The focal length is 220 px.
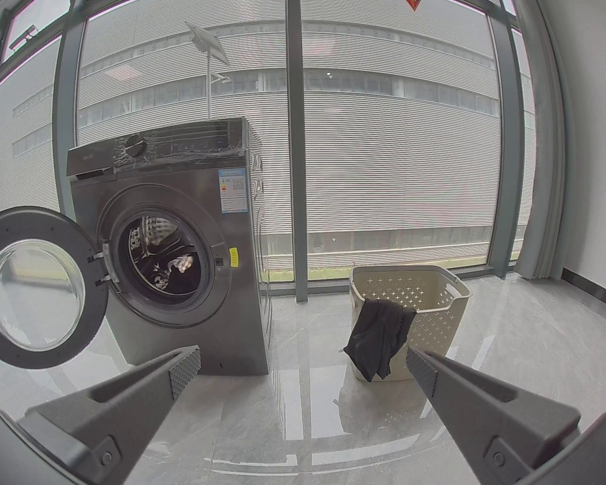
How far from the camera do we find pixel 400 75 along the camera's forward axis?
1013 mm

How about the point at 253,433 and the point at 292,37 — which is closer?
the point at 253,433

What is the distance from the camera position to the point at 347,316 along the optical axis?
1097 mm

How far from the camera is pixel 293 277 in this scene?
1328mm

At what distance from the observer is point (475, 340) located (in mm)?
824

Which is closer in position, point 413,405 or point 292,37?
point 413,405

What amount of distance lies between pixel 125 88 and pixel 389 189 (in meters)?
1.690

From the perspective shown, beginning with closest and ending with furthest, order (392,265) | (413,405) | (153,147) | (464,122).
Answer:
1. (153,147)
2. (413,405)
3. (392,265)
4. (464,122)

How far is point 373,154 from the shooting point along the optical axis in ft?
3.786

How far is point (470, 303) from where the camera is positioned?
3.618 ft

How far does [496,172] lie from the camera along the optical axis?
125.1cm

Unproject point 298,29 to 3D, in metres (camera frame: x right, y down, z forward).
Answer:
(-0.016, -1.024, 0.814)

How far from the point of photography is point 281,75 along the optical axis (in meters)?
0.992

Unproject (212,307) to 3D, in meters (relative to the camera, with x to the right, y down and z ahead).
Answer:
(-0.272, 0.199, 0.633)

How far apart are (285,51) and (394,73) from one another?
611 mm

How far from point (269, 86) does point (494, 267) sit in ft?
6.423

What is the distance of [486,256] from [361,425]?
1608 millimetres

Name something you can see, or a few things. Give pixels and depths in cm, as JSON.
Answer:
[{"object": "laundry basket", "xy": [422, 295], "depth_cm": 83.4}]
